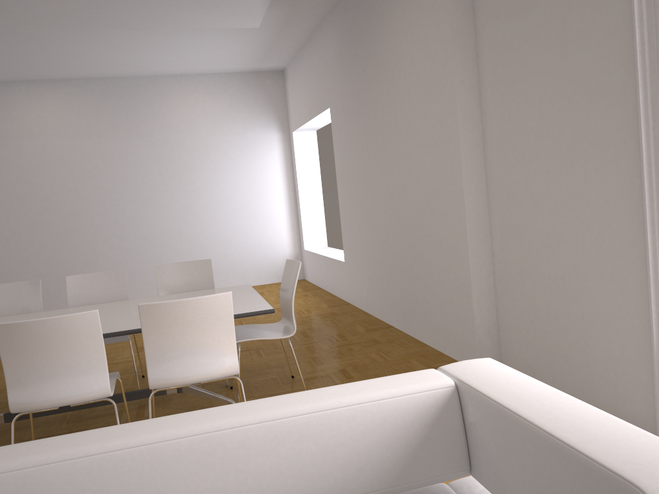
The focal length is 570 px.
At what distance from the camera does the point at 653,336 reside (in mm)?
2719

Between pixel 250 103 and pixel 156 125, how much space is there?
154 centimetres

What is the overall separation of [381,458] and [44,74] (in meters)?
8.52

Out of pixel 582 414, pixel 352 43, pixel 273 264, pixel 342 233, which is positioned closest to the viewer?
pixel 582 414

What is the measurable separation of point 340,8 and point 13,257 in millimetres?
6046

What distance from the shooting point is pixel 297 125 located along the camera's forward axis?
889 centimetres

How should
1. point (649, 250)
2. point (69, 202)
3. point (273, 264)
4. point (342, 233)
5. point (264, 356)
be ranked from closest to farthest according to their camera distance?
point (649, 250) → point (264, 356) → point (342, 233) → point (69, 202) → point (273, 264)

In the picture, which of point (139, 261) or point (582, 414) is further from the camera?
point (139, 261)

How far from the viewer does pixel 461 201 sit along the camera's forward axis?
13.4ft

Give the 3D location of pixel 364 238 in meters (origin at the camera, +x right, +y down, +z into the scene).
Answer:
(0.39, 0.04, 6.32)

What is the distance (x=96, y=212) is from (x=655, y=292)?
315 inches

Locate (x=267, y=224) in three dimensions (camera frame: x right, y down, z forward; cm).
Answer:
(-103, -17, 949)

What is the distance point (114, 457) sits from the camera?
4.29 feet

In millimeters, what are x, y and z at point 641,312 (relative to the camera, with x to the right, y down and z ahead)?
(1544, 383, 2825)

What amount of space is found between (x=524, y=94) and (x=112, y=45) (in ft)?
18.1

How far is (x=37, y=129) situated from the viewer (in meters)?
8.53

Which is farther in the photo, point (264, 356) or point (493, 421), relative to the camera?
point (264, 356)

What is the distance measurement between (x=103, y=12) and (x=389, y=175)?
3151mm

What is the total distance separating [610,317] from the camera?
3.04 metres

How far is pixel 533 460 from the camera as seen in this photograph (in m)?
1.22

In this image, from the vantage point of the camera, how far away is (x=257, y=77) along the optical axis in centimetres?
935

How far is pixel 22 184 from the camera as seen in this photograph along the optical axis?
8.51m

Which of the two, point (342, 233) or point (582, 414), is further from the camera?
point (342, 233)
